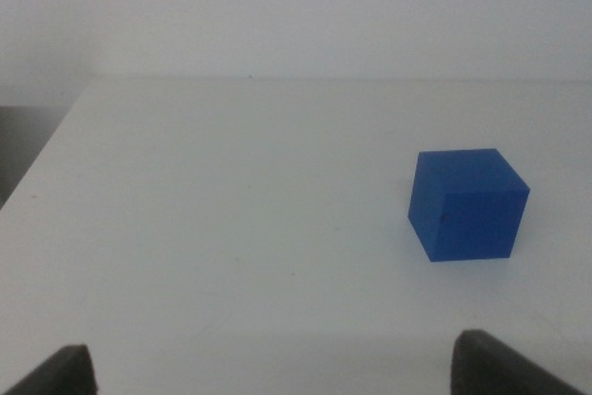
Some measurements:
teleop here, will the small matte deep blue cube fit between the pads at 5 in open?
yes
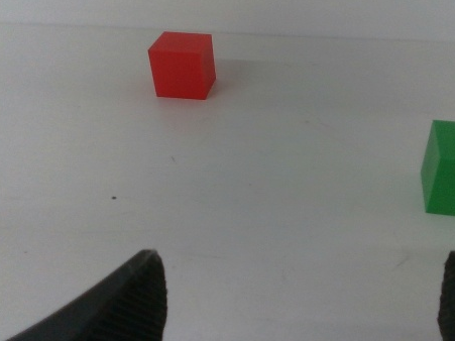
teleop here, will the red cube fit between the pads at 1 in open?
no
